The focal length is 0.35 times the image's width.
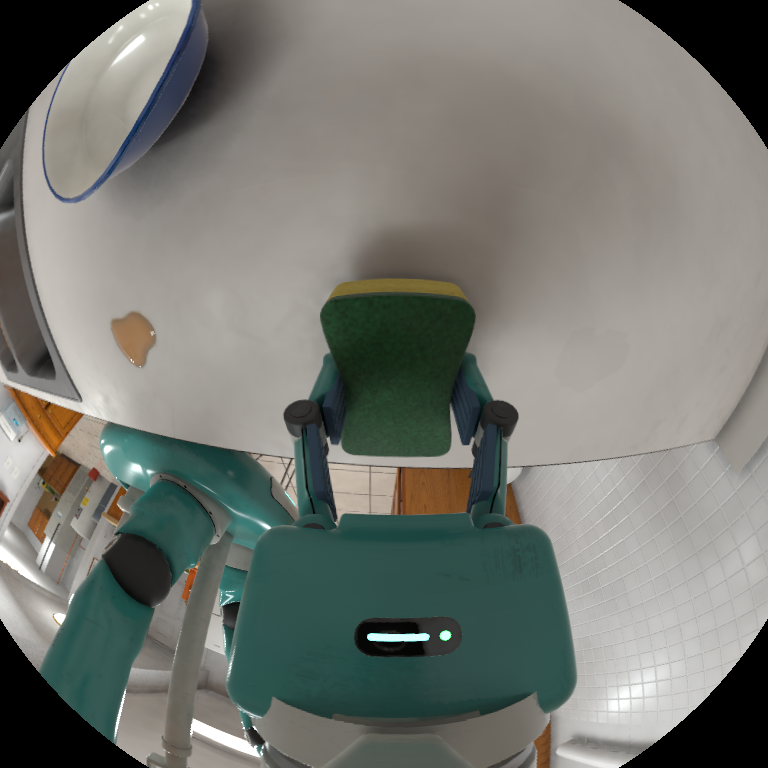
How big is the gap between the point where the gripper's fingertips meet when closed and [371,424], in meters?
0.03

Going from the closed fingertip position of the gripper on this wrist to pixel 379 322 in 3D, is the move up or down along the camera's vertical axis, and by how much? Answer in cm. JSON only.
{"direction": "up", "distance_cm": 2.4}

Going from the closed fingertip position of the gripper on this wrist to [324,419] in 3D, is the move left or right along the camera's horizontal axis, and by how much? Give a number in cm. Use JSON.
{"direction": "left", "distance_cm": 3.4}

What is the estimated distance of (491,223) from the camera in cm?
12.3

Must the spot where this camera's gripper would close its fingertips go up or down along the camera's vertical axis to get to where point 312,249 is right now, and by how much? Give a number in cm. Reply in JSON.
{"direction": "up", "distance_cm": 7.6}

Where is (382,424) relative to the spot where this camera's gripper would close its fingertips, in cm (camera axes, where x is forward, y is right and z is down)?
(0.4, -0.9, 2.1)

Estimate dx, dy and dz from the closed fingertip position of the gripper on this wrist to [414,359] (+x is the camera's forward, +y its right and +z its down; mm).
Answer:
(-20, 5, -10)

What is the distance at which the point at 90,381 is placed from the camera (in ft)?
0.68

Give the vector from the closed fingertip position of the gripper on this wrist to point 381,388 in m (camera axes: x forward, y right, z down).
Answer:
(-0.010, -0.009, 0.002)

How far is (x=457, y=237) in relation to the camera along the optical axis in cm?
13.0

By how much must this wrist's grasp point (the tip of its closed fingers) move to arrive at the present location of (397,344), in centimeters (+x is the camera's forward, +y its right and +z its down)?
(-2.4, -0.3, -1.6)

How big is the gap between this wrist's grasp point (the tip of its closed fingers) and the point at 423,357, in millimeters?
26

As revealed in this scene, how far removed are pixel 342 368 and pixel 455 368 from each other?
5.0cm

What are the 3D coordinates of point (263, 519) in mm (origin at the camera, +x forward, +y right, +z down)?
(383, -201, 226)

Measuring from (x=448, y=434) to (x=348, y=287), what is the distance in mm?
91

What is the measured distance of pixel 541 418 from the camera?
0.685 feet

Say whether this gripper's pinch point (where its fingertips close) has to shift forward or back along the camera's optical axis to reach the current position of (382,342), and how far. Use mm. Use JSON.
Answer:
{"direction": "back", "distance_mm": 24}

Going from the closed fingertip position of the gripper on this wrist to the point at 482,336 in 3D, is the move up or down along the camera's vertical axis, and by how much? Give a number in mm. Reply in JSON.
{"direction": "up", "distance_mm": 31}

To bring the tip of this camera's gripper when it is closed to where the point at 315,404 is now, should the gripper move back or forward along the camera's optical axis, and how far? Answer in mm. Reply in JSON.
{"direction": "back", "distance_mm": 31}

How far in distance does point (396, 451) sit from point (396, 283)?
0.09 metres
